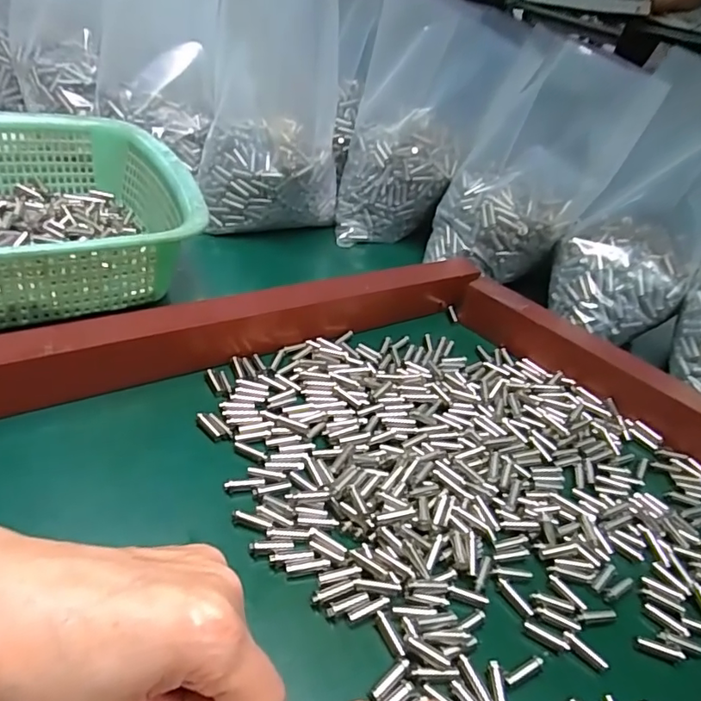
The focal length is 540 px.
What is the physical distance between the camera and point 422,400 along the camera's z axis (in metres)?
0.364

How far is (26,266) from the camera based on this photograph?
0.320 metres

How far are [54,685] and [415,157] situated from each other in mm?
479

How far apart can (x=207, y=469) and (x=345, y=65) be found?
1.572 feet

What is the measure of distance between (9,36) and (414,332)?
0.581 m

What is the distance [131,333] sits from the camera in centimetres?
31.8

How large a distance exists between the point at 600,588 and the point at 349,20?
1.810ft

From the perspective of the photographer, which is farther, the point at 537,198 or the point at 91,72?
the point at 91,72

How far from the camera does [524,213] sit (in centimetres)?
46.5

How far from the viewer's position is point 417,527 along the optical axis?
0.916 feet

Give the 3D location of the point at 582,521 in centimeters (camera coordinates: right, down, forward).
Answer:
(13.1, 9.6, 30.5)

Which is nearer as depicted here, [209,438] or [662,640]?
[662,640]

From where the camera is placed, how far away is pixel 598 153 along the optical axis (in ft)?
1.441

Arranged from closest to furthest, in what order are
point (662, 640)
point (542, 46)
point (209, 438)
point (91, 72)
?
point (662, 640)
point (209, 438)
point (542, 46)
point (91, 72)

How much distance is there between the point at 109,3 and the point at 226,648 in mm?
625

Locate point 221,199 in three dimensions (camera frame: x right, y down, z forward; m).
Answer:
(-0.118, -0.138, 0.495)

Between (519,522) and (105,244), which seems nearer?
(519,522)

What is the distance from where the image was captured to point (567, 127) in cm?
45.7

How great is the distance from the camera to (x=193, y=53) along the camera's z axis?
1.639ft

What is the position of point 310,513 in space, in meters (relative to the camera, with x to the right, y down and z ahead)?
(-0.021, 0.085, 0.281)

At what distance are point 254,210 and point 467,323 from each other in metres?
0.219

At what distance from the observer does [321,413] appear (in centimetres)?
34.1

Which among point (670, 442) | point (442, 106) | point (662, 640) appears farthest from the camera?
point (442, 106)
